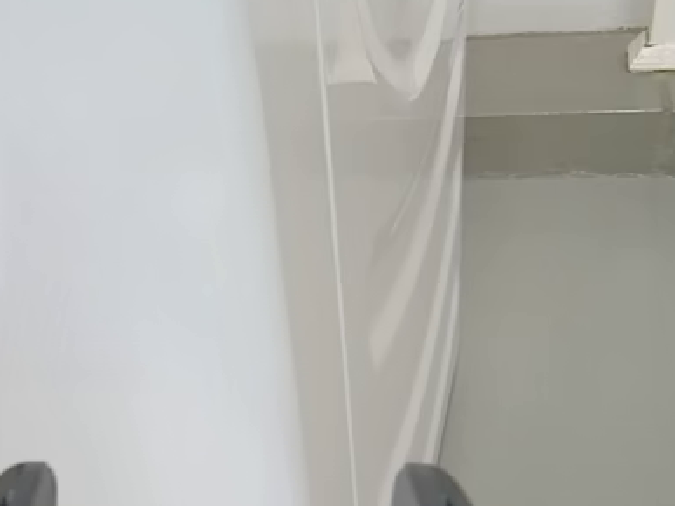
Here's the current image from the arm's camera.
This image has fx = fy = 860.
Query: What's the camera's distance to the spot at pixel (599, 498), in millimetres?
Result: 593 mm
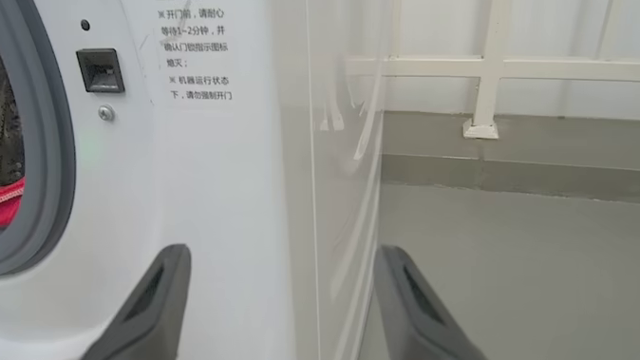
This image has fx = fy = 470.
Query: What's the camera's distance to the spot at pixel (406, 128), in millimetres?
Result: 1103 mm
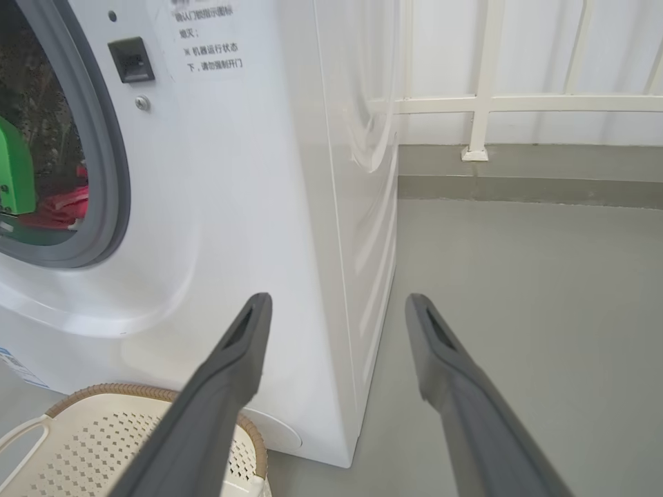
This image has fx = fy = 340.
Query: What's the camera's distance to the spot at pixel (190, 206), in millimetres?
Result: 224 mm
